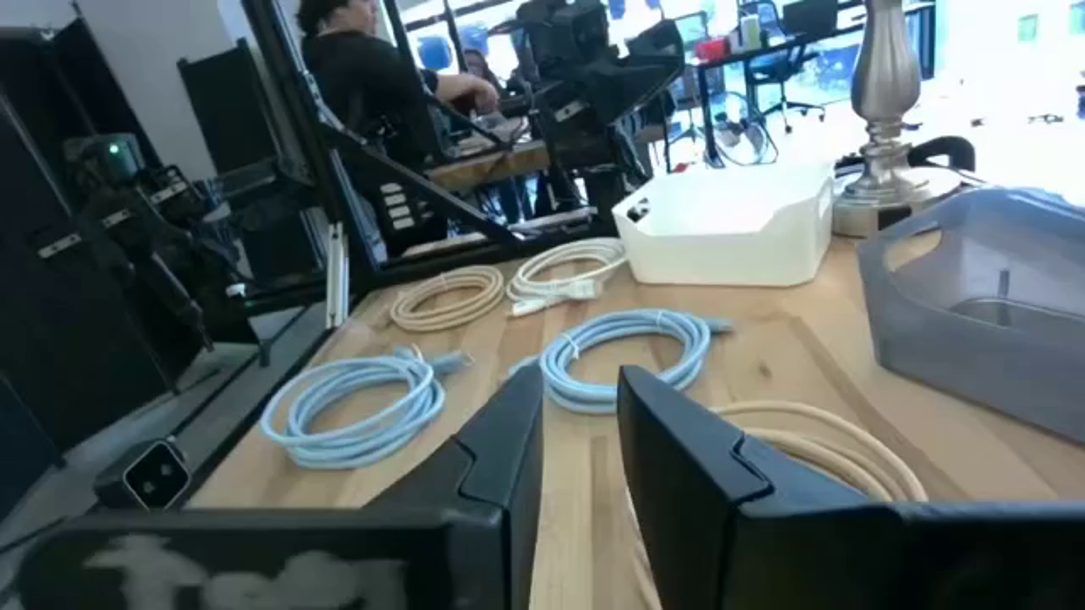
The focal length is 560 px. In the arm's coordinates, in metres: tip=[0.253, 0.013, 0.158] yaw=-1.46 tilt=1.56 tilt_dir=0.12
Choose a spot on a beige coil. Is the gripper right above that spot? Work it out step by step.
Beige coil: pixel (833, 449)
Going straight down, the gripper lands: below the picture
Error right in the picture ≈ 0.109 m
Error up in the picture ≈ 0.161 m
Picture right, in the arm's axes = (cos(yaw), sin(yaw)) = (cos(-1.46), sin(-1.46)) = (0.111, -0.994)
Picture up, in the arm's axes = (-sin(yaw), cos(yaw)) = (0.994, 0.111)
Move = error right × picture right + error up × picture up = 0.109 × (0.111, -0.994) + 0.161 × (0.994, 0.111) = (0.172, -0.090) m
Target = tip + move = (0.253, 0.013) + (0.172, -0.090) = (0.425, -0.077) m
Distance to move = √(0.172² + (-0.090)²) = 0.194 m
Lined up (within 0.02 m)? 0.194 ≥ 0.02, so no
